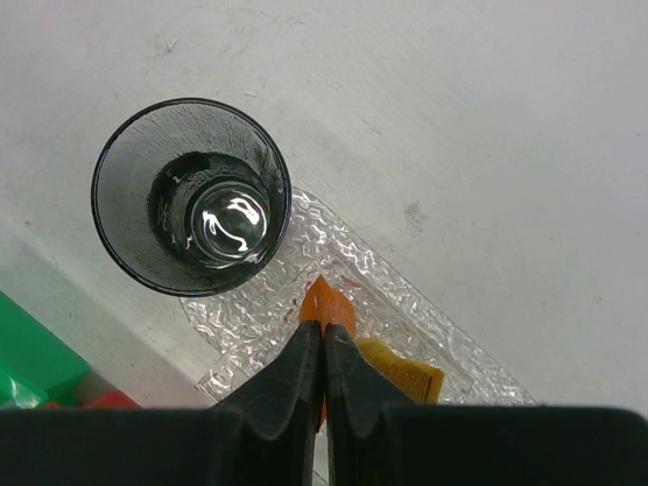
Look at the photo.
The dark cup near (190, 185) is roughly 8.1 cm across.
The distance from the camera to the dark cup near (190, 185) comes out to 25.8 cm.
